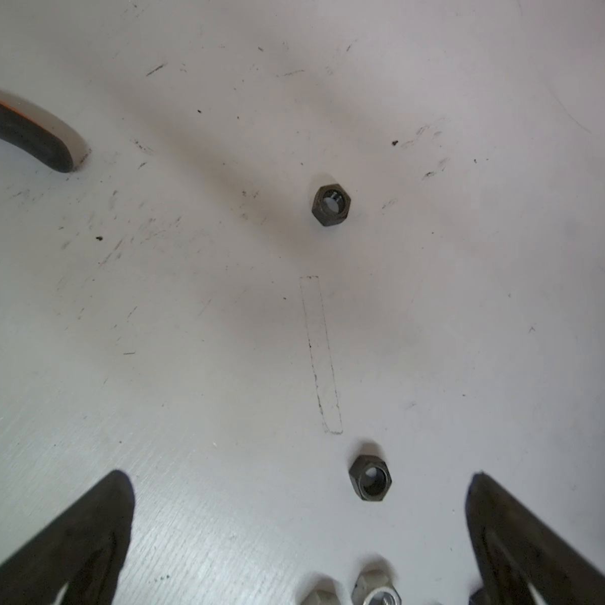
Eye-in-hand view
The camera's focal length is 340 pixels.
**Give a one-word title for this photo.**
Nuts

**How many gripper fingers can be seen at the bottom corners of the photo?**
There are two gripper fingers.

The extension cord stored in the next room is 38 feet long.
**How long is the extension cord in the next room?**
38 feet

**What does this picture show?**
A gripper is held over a scuffed, pale surface with some metal hex nuts on it and the end of a dark handle with an orange edge at the left.

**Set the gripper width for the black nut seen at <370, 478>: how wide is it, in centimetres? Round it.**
2 cm

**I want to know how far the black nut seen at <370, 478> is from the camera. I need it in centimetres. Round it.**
20 cm

